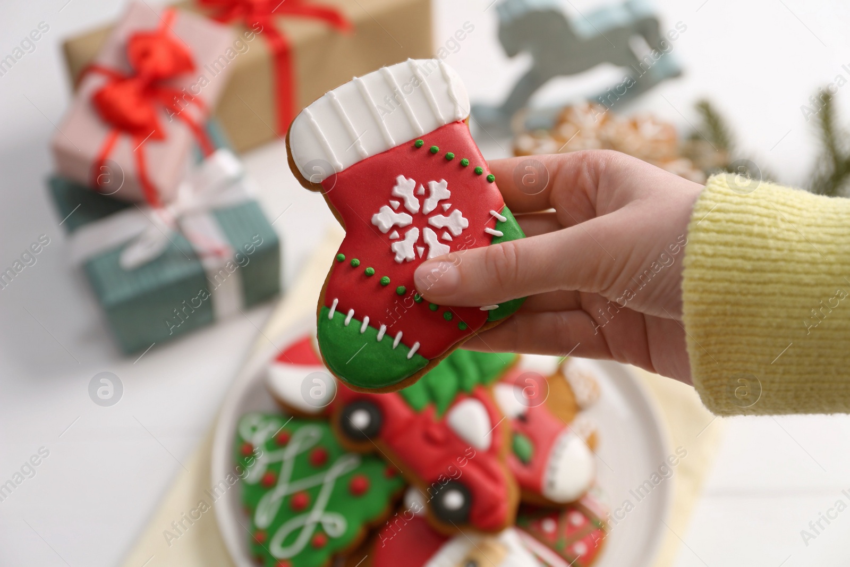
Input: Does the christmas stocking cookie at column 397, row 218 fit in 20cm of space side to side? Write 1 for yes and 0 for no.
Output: 1
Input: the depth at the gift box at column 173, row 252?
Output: In this image, the depth of the gift box at column 173, row 252 is roughly 54.2cm.
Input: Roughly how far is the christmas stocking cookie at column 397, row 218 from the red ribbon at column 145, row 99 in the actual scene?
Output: As the crow flies, the christmas stocking cookie at column 397, row 218 to the red ribbon at column 145, row 99 is 19.5cm.
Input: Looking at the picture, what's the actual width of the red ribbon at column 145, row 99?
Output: The real width of the red ribbon at column 145, row 99 is roughly 6.2cm.
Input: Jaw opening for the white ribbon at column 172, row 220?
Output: The breadth of the white ribbon at column 172, row 220 is about 9.1cm.
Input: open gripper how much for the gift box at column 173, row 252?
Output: The gift box at column 173, row 252 is approximately 10.1cm in width.
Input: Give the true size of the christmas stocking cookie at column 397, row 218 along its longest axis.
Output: Tip to tip, the christmas stocking cookie at column 397, row 218 measures about 12.2cm.
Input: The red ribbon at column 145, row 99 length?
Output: The actual length of the red ribbon at column 145, row 99 is close to 9.3cm.
